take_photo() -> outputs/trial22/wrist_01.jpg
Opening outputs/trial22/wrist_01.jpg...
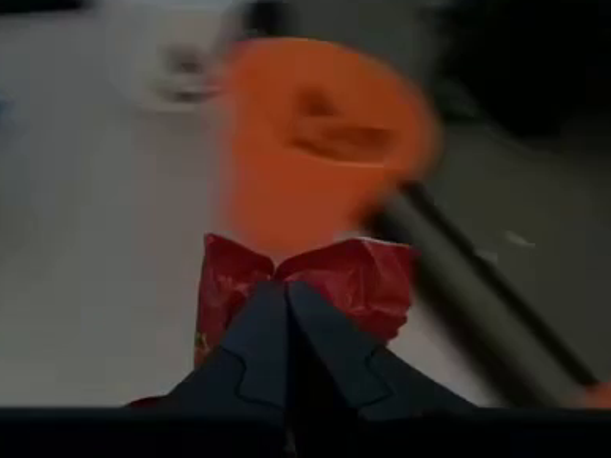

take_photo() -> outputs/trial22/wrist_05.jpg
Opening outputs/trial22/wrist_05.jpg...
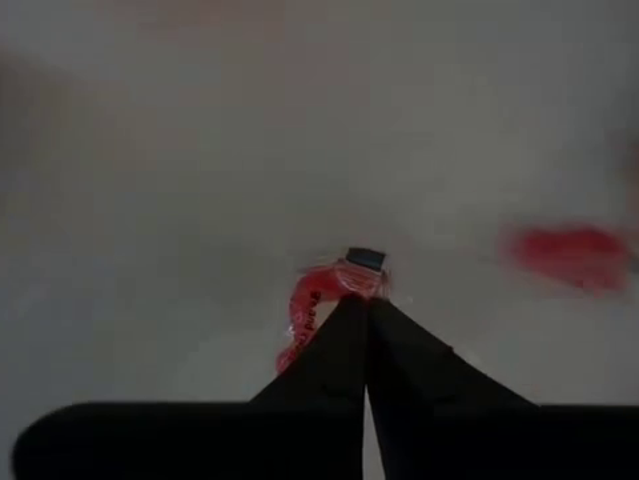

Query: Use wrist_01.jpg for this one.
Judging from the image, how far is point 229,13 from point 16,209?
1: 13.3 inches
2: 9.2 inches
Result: 2: 9.2 inches
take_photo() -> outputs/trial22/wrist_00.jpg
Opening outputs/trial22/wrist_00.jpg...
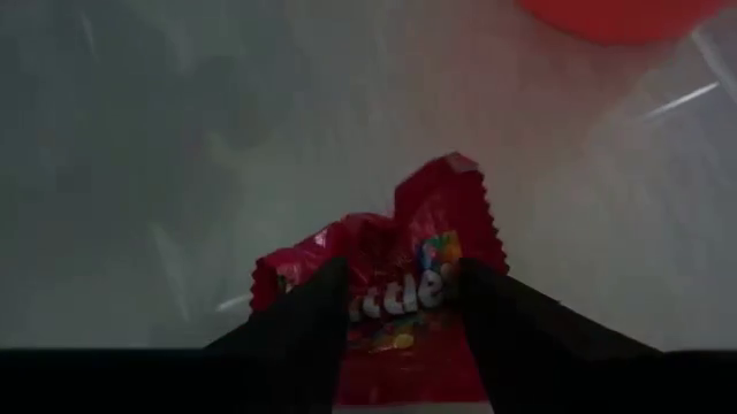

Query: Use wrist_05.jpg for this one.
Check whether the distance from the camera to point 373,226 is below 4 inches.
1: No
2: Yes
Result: 1: No
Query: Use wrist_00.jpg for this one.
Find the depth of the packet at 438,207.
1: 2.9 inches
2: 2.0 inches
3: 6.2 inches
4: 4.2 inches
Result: 4: 4.2 inches
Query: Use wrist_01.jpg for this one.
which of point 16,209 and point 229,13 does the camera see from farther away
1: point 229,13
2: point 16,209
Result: 1: point 229,13
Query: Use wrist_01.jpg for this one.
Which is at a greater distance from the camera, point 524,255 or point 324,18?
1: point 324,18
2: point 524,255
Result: 1: point 324,18
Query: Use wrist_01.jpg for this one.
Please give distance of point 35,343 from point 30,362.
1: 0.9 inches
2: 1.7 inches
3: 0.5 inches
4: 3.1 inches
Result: 3: 0.5 inches
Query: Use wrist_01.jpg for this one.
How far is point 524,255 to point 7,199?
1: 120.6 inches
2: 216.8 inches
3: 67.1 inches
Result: 3: 67.1 inches
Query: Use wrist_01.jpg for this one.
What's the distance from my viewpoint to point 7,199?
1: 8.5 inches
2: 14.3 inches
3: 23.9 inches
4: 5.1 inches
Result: 2: 14.3 inches
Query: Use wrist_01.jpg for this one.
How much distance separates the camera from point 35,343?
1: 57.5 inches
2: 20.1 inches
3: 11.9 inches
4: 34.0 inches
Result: 3: 11.9 inches
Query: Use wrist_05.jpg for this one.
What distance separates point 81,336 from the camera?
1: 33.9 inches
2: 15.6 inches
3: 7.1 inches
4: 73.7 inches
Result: 3: 7.1 inches
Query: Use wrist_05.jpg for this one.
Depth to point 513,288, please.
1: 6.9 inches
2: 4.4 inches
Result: 1: 6.9 inches
